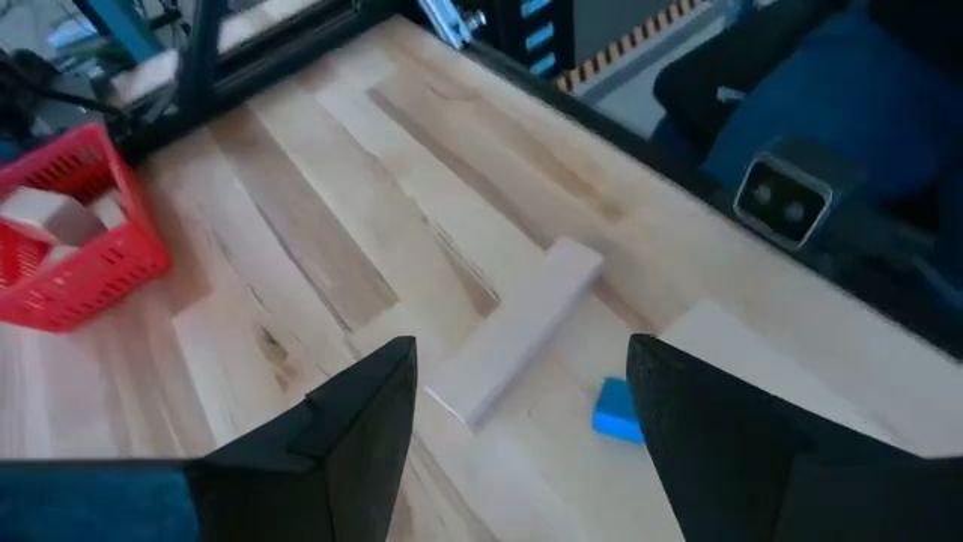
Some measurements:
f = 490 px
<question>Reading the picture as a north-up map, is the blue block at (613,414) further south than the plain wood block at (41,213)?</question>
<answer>yes</answer>
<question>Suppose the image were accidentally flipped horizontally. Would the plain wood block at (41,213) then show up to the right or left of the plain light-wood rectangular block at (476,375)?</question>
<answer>right</answer>
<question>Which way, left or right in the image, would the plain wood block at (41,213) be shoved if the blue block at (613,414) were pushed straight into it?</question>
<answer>left</answer>
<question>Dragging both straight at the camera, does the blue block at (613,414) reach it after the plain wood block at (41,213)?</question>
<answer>no</answer>
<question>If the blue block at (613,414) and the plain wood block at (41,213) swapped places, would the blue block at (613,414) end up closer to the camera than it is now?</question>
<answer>no</answer>
